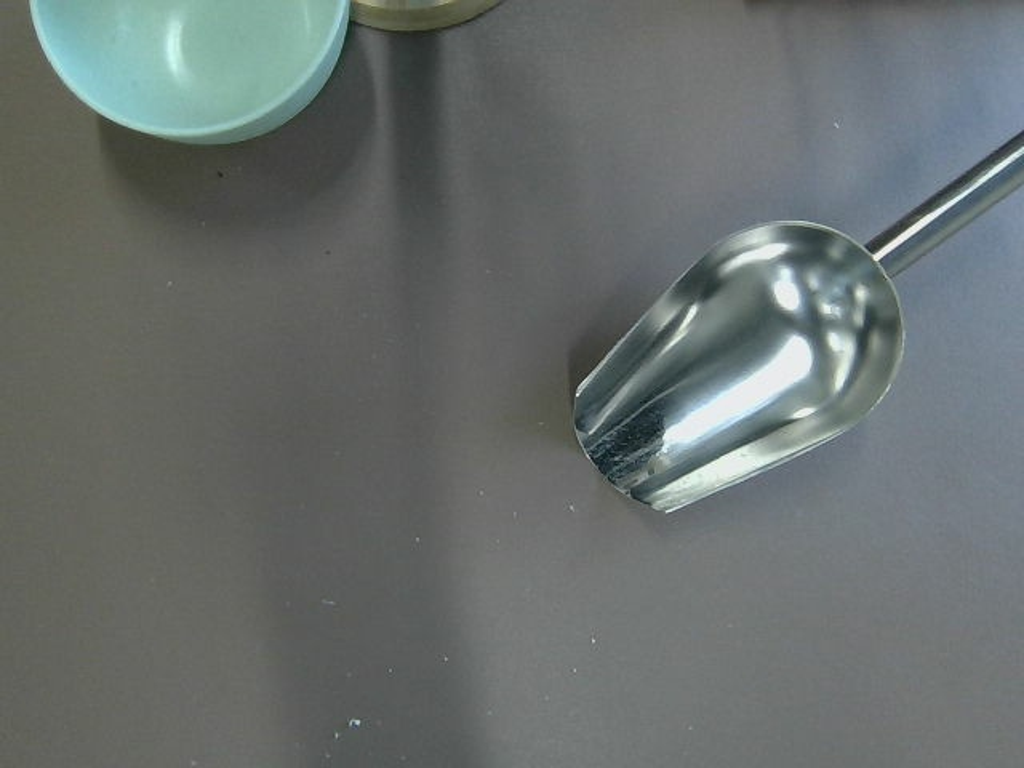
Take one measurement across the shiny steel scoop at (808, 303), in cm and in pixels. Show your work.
True size ~ 9.6 cm
Edge pixels: (769, 223), (864, 415)
Apparent size = sqrt((864 - 769)**2 + (415 - 223)**2) = 214 px
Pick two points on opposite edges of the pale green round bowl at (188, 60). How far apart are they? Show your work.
True size ~ 11.2 cm
Edge pixels: (56, 72), (332, 72)
Apparent size = 332 - 56 = 276 px
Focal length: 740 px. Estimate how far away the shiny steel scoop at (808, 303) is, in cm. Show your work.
Distance = focal length * true size / apparent size = 740 * 9.6 / 214 = 33.2 cm
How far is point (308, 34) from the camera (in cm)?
35.6
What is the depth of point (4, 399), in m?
0.356
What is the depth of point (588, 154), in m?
0.363
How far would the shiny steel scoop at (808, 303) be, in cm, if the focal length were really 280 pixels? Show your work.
Distance = focal length * true size / apparent size = 280 * 9.6 / 214 = 12.6 cm
